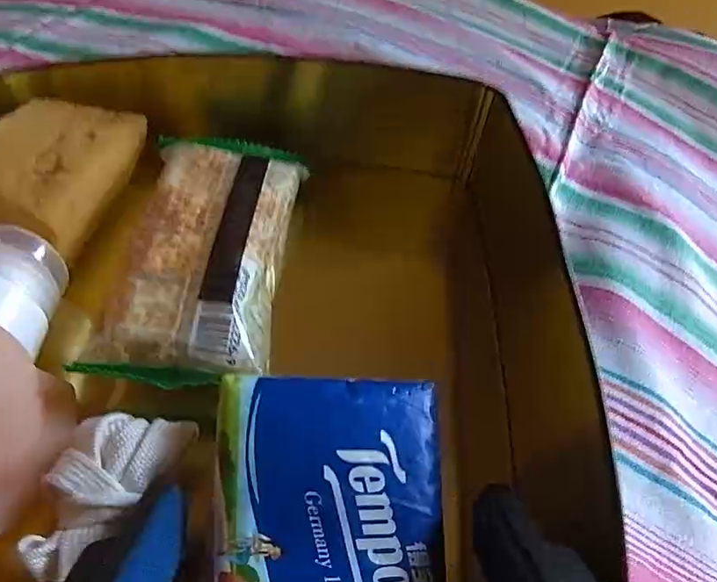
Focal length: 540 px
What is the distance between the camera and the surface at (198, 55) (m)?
about 0.189 m
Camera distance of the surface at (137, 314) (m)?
about 0.139 m
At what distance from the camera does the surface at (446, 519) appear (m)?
about 0.147 m
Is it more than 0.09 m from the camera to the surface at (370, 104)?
yes
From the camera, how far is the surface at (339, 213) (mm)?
about 214 mm
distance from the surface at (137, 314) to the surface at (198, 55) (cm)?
about 11.0 cm
